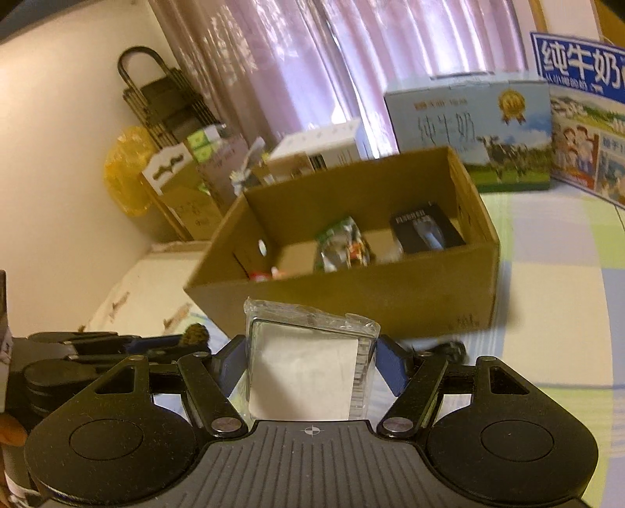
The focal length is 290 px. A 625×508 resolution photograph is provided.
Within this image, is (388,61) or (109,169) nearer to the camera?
(388,61)

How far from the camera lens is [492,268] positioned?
21.7 centimetres

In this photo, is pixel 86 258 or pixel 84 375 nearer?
pixel 84 375

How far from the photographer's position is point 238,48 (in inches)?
48.93

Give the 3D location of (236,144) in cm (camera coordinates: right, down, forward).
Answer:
(-35.8, -59.5, 126.1)

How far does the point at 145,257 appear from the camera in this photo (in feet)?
4.99

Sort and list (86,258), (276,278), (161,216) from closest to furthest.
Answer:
1. (276,278)
2. (86,258)
3. (161,216)

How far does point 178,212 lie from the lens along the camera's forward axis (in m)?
1.22

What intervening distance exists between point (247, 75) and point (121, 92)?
788 mm

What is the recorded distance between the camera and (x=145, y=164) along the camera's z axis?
4.057 feet

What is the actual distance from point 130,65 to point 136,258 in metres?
1.25

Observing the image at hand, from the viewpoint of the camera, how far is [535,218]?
0.35 metres

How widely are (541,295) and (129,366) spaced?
1.275 ft

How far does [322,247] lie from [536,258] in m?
0.31

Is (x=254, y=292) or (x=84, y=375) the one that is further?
(x=254, y=292)

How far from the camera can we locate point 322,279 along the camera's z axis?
0.26m

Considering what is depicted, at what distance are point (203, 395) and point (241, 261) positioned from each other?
14.57 inches

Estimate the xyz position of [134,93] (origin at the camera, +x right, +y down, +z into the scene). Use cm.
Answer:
(-105.3, -105.4, 126.5)

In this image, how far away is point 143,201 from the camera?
1323 millimetres

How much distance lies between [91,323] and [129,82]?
56.07 inches

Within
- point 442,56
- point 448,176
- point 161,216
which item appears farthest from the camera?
point 161,216

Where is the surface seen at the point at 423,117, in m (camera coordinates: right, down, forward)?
(0.170, -0.234, 0.380)

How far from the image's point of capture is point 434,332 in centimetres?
29.2
